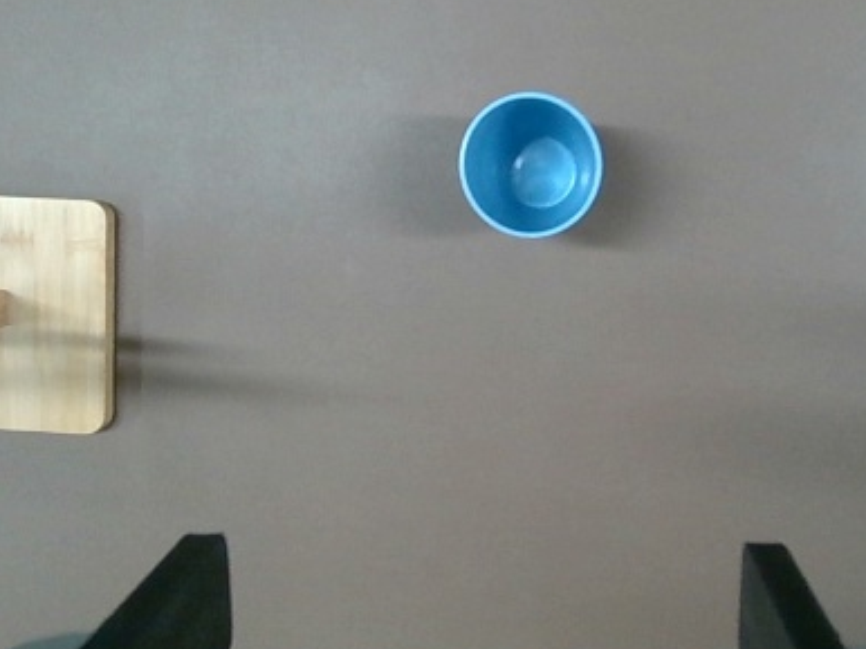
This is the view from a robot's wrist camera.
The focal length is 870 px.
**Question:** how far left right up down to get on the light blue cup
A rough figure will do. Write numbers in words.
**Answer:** Right three millimetres and up ninety-five millimetres.

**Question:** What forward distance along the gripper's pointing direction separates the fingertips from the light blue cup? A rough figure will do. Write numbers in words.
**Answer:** Four hundred twenty-two millimetres.

